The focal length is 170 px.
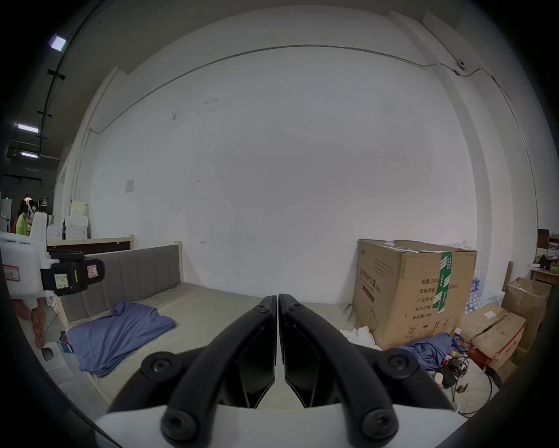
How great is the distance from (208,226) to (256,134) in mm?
882

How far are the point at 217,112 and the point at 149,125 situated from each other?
1229mm

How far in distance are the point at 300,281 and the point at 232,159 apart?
112.7 centimetres

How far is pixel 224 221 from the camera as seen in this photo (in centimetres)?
130.4

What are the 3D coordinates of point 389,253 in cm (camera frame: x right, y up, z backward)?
(48.2, -12.5, -61.7)

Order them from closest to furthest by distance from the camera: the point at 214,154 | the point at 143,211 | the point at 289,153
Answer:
the point at 289,153
the point at 214,154
the point at 143,211

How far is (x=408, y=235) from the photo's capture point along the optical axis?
1031 millimetres

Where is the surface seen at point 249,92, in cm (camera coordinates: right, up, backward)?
(-29.7, 130.3, -128.0)

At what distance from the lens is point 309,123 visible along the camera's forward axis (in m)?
1.179

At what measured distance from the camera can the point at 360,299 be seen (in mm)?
912

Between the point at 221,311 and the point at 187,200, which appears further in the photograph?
the point at 187,200

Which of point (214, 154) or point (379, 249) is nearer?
point (379, 249)

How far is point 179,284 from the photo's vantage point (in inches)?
50.60

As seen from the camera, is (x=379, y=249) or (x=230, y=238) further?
(x=230, y=238)

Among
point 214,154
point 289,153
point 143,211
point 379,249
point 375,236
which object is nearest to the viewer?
point 379,249

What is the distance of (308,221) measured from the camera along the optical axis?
118.2cm

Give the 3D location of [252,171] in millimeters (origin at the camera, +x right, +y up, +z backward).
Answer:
(-216, 422, -1263)

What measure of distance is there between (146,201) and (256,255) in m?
1.471

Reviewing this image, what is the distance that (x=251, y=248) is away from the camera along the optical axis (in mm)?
1258

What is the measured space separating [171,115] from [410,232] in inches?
109.46

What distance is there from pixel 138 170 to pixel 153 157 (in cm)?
34.5

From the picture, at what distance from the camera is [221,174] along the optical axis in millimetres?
1313

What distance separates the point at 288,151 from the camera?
1211 millimetres
